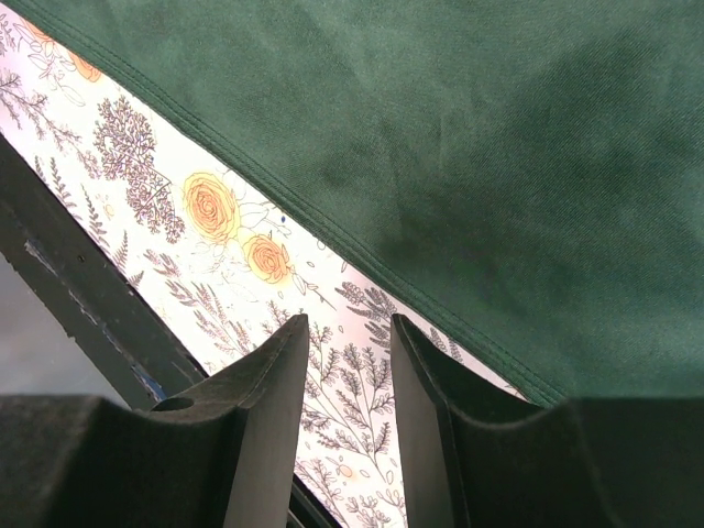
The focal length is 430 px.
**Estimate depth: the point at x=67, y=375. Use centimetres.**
It's about 41.6 centimetres away.

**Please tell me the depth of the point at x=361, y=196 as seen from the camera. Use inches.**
The camera is 7.1 inches from the point at x=361, y=196.

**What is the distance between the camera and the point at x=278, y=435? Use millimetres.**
It's about 91 millimetres away.

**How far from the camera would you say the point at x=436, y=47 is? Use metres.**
Depth: 0.144 metres.

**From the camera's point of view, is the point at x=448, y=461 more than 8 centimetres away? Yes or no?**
no

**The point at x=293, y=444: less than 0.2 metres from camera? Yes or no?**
yes

